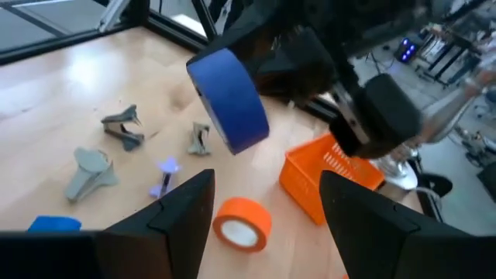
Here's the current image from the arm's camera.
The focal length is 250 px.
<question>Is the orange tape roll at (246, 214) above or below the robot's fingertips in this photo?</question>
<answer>Below.</answer>
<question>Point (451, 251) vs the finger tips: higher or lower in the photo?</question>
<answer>Lower.</answer>
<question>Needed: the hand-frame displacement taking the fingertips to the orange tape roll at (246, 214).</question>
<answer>Left: 0.011m, then down: 0.105m, then forward: 0.116m.</answer>
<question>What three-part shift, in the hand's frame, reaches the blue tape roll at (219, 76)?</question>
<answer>Left: 0.024m, then up: 0.041m, then forward: 0.034m.</answer>
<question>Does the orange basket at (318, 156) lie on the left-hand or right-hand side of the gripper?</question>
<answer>Right.</answer>
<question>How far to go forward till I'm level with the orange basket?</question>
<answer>0.315m.</answer>
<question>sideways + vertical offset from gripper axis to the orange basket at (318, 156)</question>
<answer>Right: 0.115m, then down: 0.131m.</answer>
